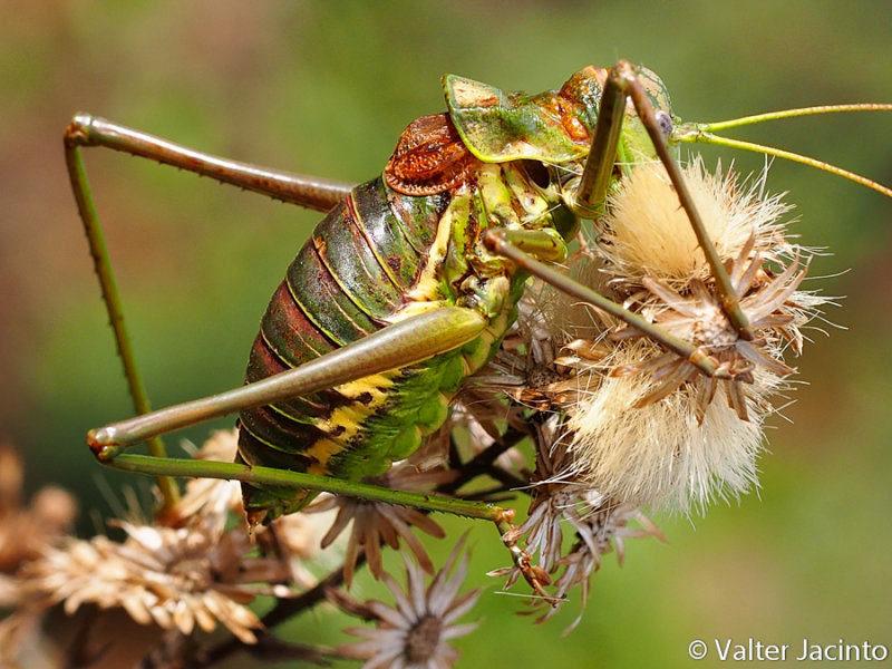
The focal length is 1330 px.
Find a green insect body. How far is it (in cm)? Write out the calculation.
Pixel: (420, 272)
Edge pixels: (246, 506), (588, 68)
Span in pixels = √((588 - 246)² + (506 - 68)²) = 556 px
Physical span ≈ 2.9 cm
Distance = focal length · physical span / span in pixels = 1330 · 2.9 / 556 = 6.9 cm
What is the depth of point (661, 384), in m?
0.062
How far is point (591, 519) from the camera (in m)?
0.068
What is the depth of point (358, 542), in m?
0.071
